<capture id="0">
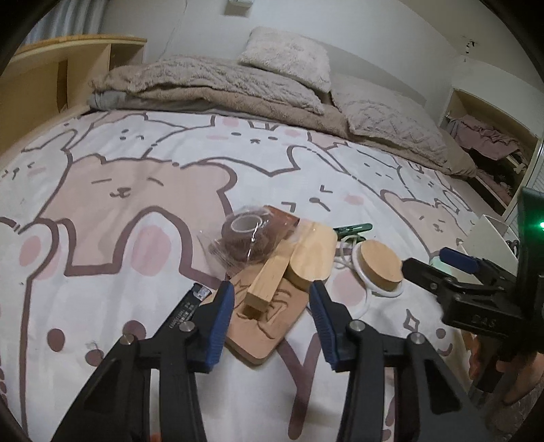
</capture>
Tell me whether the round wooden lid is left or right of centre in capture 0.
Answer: Right
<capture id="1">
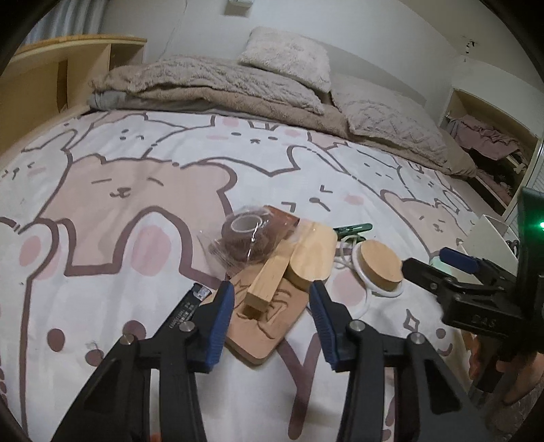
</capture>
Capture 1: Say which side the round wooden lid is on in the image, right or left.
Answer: Right
